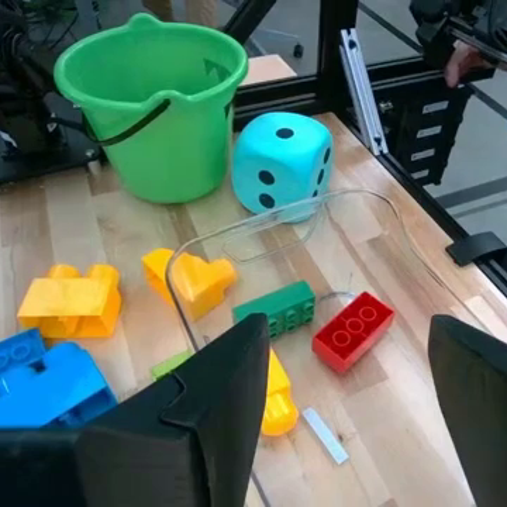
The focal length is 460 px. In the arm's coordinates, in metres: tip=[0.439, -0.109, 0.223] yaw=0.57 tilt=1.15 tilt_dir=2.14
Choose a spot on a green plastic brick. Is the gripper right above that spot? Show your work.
Green plastic brick: pixel (286, 304)
Spot straight below the gripper: below the image
Offset right in the image ~ -0.031 m
Offset up in the image ~ 0.163 m
Image right, in the arm's axes = (cos(yaw), sin(yaw)) = (cos(0.57), sin(0.57)) = (0.842, 0.540)
Image up, in the arm's axes = (-sin(yaw), cos(yaw)) = (-0.540, 0.842)
Move = offset right * image right + offset up * image up = -0.031 * (0.842, 0.540) + 0.163 * (-0.540, 0.842) = (-0.114, 0.121) m
New position = tip + move = (0.439, -0.109) + (-0.114, 0.121) = (0.325, 0.012) m
Length of the move = sqrt((-0.114)**2 + 0.121**2) = 0.166 m
Lined up (within 0.02 m)? 0.166 >= 0.02, so no
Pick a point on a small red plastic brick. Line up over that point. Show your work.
Small red plastic brick: pixel (355, 330)
Spot straight below the gripper: below the image
Offset right in the image ~ 0.023 m
Offset up in the image ~ 0.148 m
Image right, in the arm's axes = (cos(yaw), sin(yaw)) = (cos(0.57), sin(0.57)) = (0.842, 0.540)
Image up, in the arm's axes = (-sin(yaw), cos(yaw)) = (-0.540, 0.842)
Move = offset right * image right + offset up * image up = 0.023 * (0.842, 0.540) + 0.148 * (-0.540, 0.842) = (-0.061, 0.137) m
New position = tip + move = (0.439, -0.109) + (-0.061, 0.137) = (0.378, 0.028) m
Length of the move = sqrt((-0.061)**2 + 0.137**2) = 0.150 m
Lined up to begin with (within 0.02 m)? 0.150 >= 0.02, so no
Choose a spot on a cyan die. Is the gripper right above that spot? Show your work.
Cyan die: pixel (283, 147)
Spot straight below the gripper: below the image
Offset right in the image ~ -0.038 m
Offset up in the image ~ 0.304 m
Image right, in the arm's axes = (cos(yaw), sin(yaw)) = (cos(0.57), sin(0.57)) = (0.842, 0.540)
Image up, in the arm's axes = (-sin(yaw), cos(yaw)) = (-0.540, 0.842)
Move = offset right * image right + offset up * image up = -0.038 * (0.842, 0.540) + 0.304 * (-0.540, 0.842) = (-0.196, 0.235) m
New position = tip + move = (0.439, -0.109) + (-0.196, 0.235) = (0.243, 0.126) m
Length of the move = sqrt((-0.196)**2 + 0.235**2) = 0.306 m
Lined up (within 0.02 m)? 0.306 >= 0.02, so no
